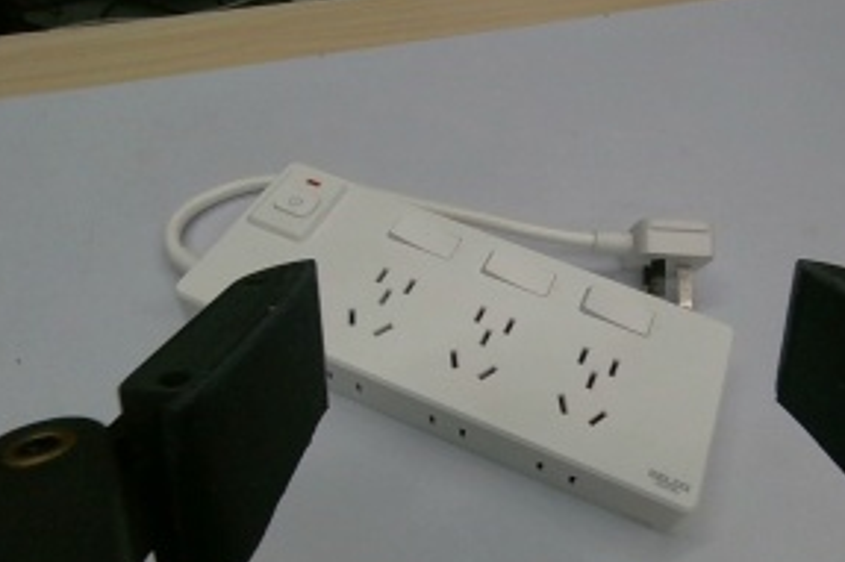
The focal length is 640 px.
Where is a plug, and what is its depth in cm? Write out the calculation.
Position in the image: (669, 254)
Endpoints: (628, 259), (701, 265)
Apparent size = √((701 − 628)² + (265 − 259)²) = 73 px
Real size ≈ 3.3 cm
Distance = focal length × real size ÷ apparent size = 640 × 3.3 ÷ 73 = 28.9 cm
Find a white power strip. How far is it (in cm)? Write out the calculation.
Position in the image: (510, 351)
Endpoints: (218, 241), (711, 434)
Apparent size = √((711 − 218)² + (434 − 241)²) = 529 px
Real size ≈ 21.1 cm
Distance = focal length × real size ÷ apparent size = 640 × 21.1 ÷ 529 = 25.5 cm
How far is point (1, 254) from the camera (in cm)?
27.8
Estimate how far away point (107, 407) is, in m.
0.24
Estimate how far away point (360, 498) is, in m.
0.23
